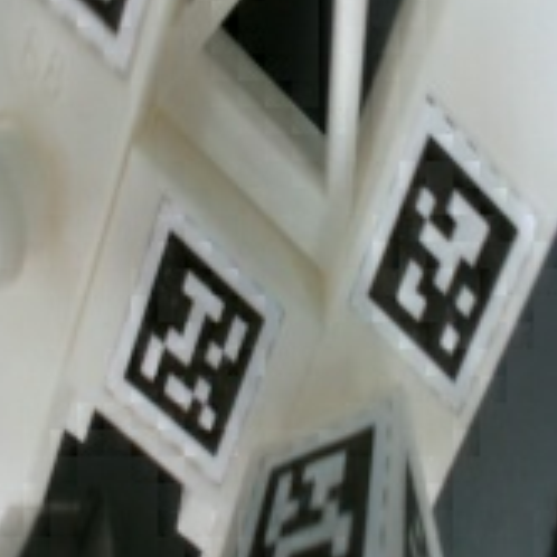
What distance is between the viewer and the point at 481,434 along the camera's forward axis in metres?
0.215

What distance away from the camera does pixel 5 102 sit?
3.62 inches

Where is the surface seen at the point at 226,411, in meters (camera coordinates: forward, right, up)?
(0.102, -0.010, -0.014)

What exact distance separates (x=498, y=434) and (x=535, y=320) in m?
0.030

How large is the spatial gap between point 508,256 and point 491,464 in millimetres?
138

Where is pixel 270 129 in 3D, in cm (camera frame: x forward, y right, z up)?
(10.1, -0.2, 1.6)

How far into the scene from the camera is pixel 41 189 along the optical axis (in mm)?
93

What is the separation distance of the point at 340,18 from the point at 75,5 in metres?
0.046

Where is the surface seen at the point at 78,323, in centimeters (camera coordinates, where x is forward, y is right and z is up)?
(9.9, -3.7, -0.5)

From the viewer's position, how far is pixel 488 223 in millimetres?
95

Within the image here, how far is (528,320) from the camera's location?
0.204 metres

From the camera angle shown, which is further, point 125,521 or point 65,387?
point 125,521

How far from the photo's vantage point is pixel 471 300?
9.7 centimetres

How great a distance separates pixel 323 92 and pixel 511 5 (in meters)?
0.102

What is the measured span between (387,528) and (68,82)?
0.215ft

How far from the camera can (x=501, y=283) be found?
96mm

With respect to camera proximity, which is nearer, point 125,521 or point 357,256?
point 357,256

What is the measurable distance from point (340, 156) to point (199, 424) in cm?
4.0

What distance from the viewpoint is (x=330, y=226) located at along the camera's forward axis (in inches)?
4.04

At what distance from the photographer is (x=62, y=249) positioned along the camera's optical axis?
0.097 meters
